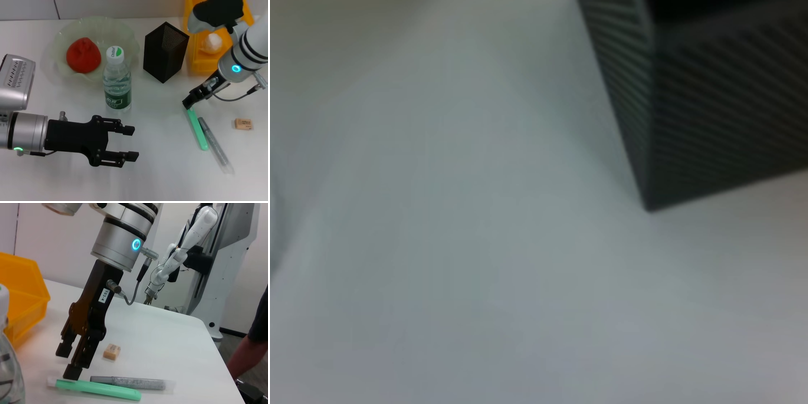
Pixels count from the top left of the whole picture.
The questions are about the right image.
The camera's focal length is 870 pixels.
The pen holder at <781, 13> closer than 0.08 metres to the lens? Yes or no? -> no
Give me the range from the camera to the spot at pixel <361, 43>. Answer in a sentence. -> The distance between the lens and the spot at pixel <361, 43> is 0.252 metres.
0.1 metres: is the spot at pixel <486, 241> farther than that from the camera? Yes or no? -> yes
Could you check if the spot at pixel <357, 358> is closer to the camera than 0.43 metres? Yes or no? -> yes
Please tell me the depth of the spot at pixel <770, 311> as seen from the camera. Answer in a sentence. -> The camera depth at the spot at pixel <770, 311> is 0.219 metres.
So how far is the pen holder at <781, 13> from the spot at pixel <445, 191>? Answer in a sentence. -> The Euclidean distance from the pen holder at <781, 13> to the spot at pixel <445, 191> measures 0.127 metres.
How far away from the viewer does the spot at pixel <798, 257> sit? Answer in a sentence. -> The distance from the camera to the spot at pixel <798, 257> comes out to 0.221 metres.
